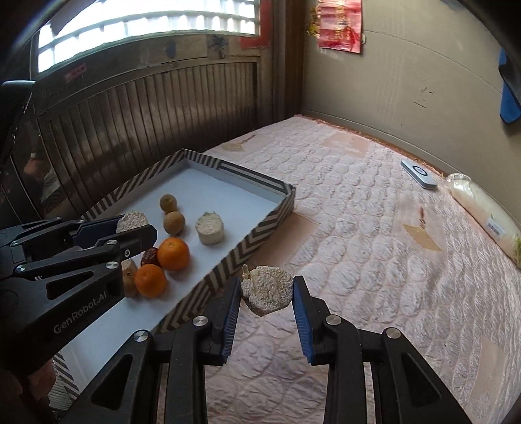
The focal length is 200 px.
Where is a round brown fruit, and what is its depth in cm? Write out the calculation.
Pixel: (174, 221)
Edges: (165, 231), (182, 214)
Apparent span = √((182 - 165)² + (231 - 214)²) = 24 px
True span ≈ 2.7 cm
Depth = focal length · true span / apparent span = 200 · 2.7 / 24 = 22.5 cm
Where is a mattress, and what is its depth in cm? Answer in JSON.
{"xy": [389, 252], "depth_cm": 21.0}
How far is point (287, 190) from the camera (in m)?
0.240
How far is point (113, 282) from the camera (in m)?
0.065
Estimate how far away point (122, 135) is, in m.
0.310
